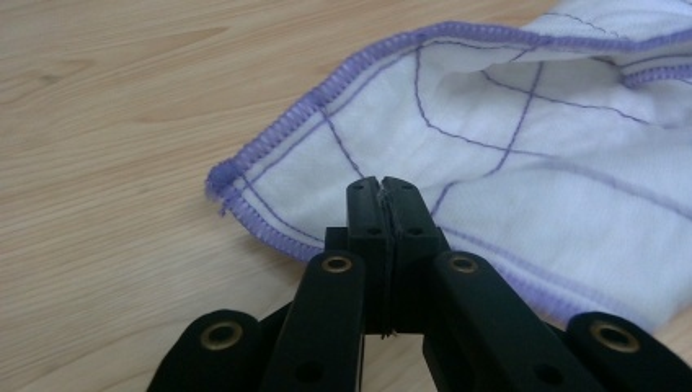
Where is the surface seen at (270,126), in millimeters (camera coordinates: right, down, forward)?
(-34, -31, 159)

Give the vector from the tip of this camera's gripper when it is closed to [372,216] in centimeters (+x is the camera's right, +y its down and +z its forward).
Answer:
(-0.3, -0.3, -2.9)

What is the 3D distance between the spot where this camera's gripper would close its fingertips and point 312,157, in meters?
0.04

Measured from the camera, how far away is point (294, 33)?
0.665ft

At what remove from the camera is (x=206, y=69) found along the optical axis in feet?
0.61

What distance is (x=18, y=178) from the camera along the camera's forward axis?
0.15 m

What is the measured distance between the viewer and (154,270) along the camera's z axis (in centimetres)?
13.4

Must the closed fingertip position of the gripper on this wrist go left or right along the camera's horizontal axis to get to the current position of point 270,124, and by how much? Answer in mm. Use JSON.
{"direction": "left", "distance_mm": 44}

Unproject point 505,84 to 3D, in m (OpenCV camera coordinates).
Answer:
(0.076, -0.054, 0.169)

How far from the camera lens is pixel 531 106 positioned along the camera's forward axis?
16.6 cm

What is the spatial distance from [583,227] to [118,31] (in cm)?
24.9

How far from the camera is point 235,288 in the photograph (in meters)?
0.13

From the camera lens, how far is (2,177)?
15.2 centimetres

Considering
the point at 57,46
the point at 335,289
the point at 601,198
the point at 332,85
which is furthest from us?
the point at 57,46

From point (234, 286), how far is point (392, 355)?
0.06 meters

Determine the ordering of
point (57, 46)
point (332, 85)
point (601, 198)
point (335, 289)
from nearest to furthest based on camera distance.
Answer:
point (335, 289) → point (601, 198) → point (332, 85) → point (57, 46)

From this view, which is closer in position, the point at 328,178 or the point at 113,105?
the point at 328,178

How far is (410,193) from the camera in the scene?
9.2 cm

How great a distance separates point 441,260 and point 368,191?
3.0 centimetres

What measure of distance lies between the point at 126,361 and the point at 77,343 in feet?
0.06

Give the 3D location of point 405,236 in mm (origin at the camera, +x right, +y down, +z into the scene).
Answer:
(13, 8, 76)

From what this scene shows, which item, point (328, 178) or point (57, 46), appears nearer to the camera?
point (328, 178)

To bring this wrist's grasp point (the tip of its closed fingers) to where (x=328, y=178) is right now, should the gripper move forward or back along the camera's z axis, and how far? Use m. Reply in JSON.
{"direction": "forward", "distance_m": 0.025}

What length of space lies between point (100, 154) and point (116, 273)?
6.0 centimetres

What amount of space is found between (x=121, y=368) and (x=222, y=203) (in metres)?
0.07

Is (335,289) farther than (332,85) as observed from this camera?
No

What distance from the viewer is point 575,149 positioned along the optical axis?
0.499 feet
